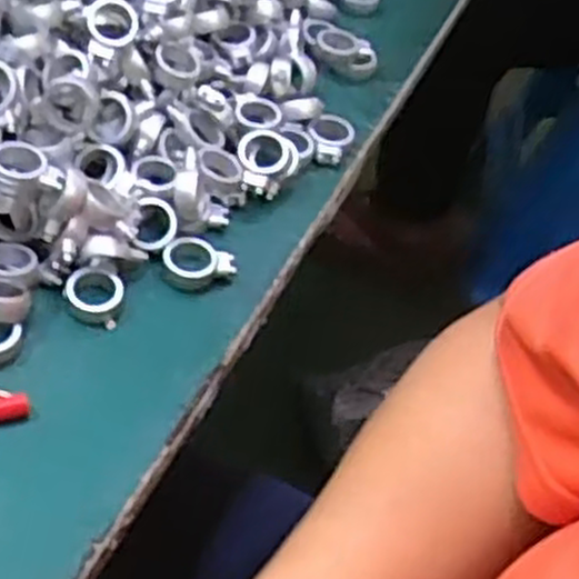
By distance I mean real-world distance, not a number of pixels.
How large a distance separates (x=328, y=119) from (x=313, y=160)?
28mm

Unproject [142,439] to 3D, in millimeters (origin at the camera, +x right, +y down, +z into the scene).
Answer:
(-60, 61, 352)

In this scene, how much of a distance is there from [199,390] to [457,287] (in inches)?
42.75

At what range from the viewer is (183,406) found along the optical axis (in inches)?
14.46

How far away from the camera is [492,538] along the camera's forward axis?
0.298 metres

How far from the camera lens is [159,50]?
43.5 cm

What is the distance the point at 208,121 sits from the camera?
447mm

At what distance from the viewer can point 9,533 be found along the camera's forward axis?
0.310 meters

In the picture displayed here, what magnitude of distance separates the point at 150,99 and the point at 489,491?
245 mm

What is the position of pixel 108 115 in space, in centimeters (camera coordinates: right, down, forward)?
(-9.2, -8.8, 43.0)

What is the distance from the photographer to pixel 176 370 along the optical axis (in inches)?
14.83

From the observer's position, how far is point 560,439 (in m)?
0.293

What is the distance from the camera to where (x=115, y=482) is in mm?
336

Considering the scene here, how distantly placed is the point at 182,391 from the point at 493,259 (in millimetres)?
1082

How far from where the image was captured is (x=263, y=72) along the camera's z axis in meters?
0.485

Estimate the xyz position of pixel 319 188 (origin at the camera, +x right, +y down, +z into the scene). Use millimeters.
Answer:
(14, -53, 470)
